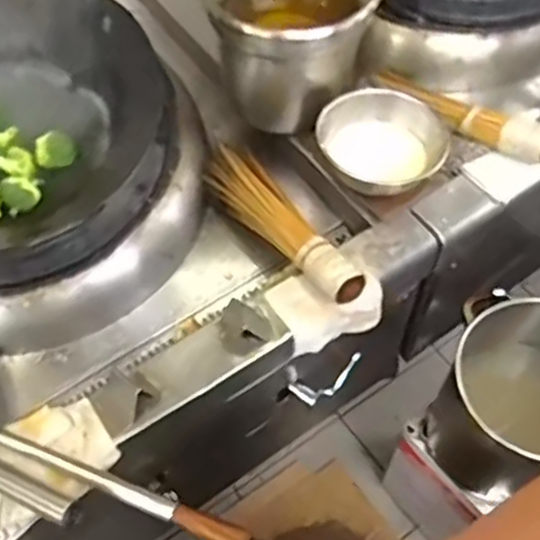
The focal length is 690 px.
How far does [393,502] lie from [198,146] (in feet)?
2.962

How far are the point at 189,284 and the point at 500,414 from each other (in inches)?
22.39

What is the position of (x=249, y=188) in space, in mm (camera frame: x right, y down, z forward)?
(-27, -107, 937)

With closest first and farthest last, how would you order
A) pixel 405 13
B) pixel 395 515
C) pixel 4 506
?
pixel 4 506 → pixel 405 13 → pixel 395 515

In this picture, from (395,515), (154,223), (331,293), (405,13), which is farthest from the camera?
(395,515)

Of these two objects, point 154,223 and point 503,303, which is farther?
point 503,303

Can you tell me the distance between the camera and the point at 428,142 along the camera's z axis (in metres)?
0.965

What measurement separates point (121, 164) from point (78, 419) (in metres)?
0.335

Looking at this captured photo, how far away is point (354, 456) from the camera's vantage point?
1.509 m

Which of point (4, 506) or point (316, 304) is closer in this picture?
point (4, 506)

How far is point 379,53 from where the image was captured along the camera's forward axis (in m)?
1.121

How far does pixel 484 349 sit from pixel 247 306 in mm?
442

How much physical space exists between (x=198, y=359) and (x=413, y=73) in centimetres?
60.1

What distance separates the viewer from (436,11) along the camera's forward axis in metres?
1.079

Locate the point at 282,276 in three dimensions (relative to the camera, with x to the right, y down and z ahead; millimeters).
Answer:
(17, 9, 944)

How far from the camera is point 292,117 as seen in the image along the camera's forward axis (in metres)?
0.984

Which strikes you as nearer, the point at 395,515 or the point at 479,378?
the point at 479,378

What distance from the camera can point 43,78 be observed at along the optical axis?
3.197 feet

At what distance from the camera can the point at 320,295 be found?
0.881 metres

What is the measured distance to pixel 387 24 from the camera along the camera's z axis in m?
1.087

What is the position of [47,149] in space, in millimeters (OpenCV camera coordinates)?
(-281, -151, 891)

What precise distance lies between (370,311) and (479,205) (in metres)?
0.221

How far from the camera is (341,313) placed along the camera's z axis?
0.886m
